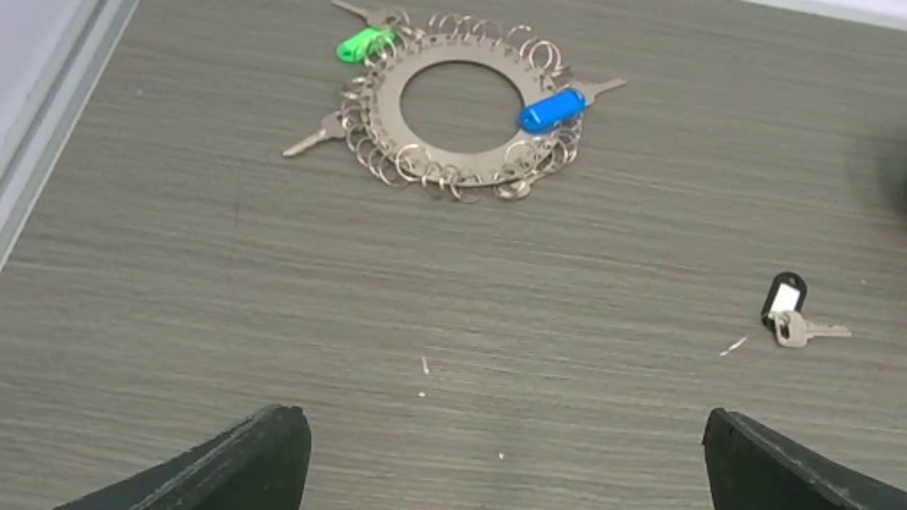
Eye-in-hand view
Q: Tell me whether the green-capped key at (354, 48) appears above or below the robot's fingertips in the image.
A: The green-capped key at (354, 48) appears above the robot's fingertips in the image.
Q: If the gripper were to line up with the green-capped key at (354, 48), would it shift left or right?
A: It's left for the green-capped key at (354, 48).
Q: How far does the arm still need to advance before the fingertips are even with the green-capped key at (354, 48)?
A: 386 mm along the approach axis.
